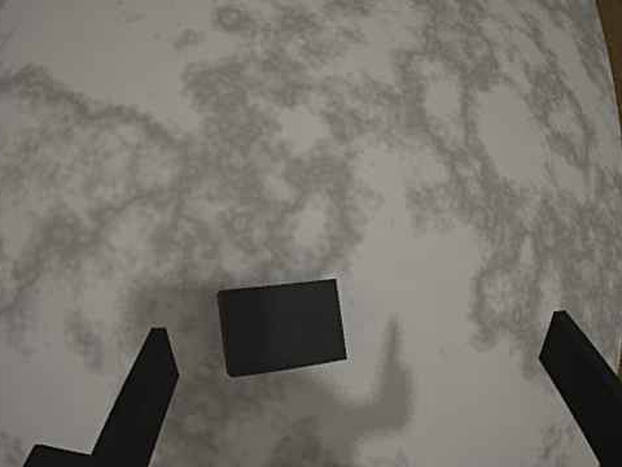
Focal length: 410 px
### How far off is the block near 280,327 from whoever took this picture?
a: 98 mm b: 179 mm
b

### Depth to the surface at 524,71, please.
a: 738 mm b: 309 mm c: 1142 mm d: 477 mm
b

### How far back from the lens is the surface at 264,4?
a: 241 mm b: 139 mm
a

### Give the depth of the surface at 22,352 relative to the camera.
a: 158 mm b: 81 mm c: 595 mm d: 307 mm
a

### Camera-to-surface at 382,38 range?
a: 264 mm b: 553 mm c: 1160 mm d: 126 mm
a

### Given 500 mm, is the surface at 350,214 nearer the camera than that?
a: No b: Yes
b

